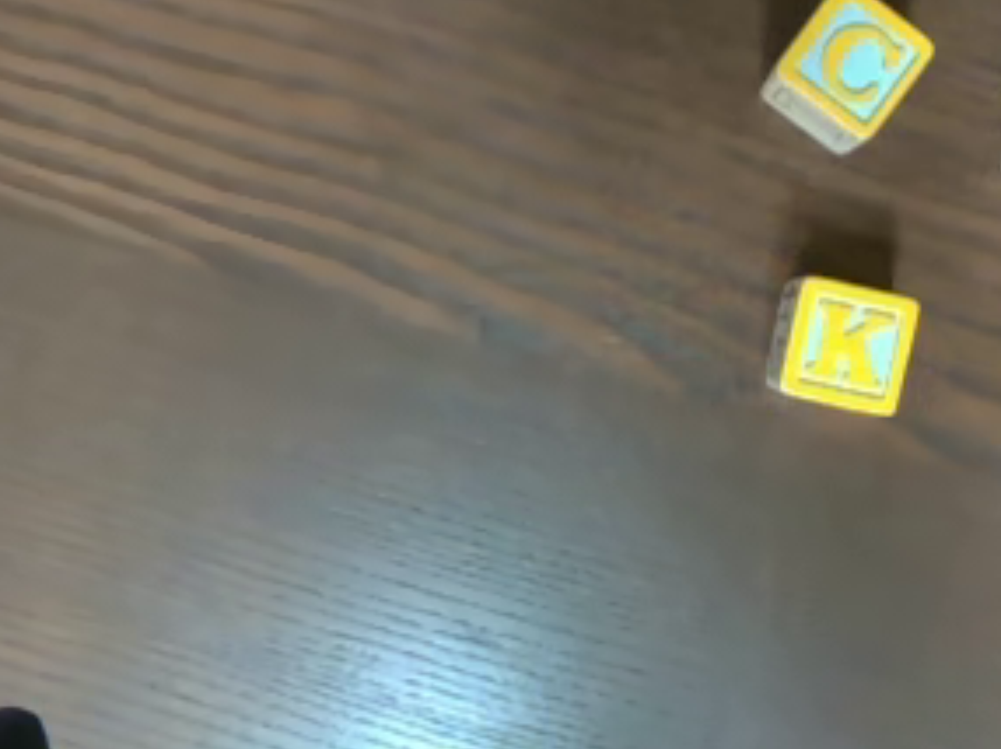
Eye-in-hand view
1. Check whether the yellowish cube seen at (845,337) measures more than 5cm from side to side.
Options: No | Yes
No
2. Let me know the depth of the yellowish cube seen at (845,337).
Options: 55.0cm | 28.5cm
28.5cm
